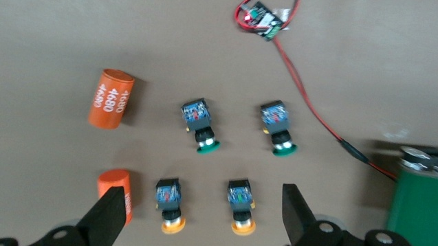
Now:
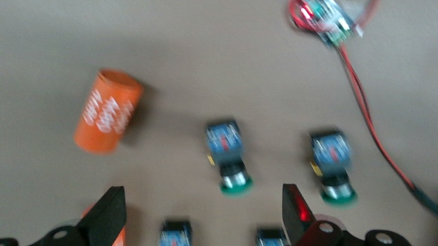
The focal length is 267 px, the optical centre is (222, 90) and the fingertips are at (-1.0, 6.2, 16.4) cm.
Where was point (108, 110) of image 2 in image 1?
[111, 96]
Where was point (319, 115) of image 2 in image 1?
[266, 91]
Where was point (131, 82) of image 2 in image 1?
[127, 77]
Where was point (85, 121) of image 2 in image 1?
[95, 106]
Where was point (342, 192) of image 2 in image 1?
[284, 144]
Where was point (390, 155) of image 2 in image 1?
[322, 118]
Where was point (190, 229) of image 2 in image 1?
[179, 184]
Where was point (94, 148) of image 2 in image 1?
[103, 126]
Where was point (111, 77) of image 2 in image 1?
[112, 74]
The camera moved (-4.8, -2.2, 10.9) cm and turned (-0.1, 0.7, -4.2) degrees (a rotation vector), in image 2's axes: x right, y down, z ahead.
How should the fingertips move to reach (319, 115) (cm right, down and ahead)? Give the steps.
In image 1: (266, 91)
Lens distortion: small
With the camera's turn undone = (266, 91) rotated by (0.1, -0.7, 4.2) degrees = (262, 94)
Parallax in x = 262 - 319 = -57 px
Pixels from centre = 262 - 222 = 40 px
Depth = (focal length * move right - pixels from centre * move ahead) / parallax = (267 * (-4.8) - 40 * 10.9) / (-57) = (-1281.6 - 436) / (-57) = -1717.6 / (-57) = 30.1 cm
Right of the camera = (x - centre x) * depth / focal length = (319 - 222) * 30.1 / 267 = 10.9 cm
Down from the camera = (y - centre y) * depth / focal length = (115 - 90) * 30.1 / 267 = 2.8 cm
Offset = (right, down, depth) - fingertips = (10.9, 2.8, 30.1) - (-1.0, 6.2, 16.4) = (11.9, -3.4, 13.7) cm
Would closing now pinch that exact spot? no
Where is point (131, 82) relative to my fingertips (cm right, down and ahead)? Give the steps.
In image 1: (127, 77)
Lens distortion: small, but the parallax is too slight for a reliable depth
Depth ≈ 28.5 cm
Right of the camera = (x - centre x) * depth / focal length = (131 - 222) * 28.5 / 267 = -9.7 cm
Down from the camera = (y - centre y) * depth / focal length = (82 - 90) * 28.5 / 267 = -0.9 cm
Offset = (right, down, depth) - fingertips = (-9.7, -0.9, 28.5) - (-1.0, 6.2, 16.4) = (-8.7, -7.1, 12.1) cm
Would closing now pinch that exact spot? no
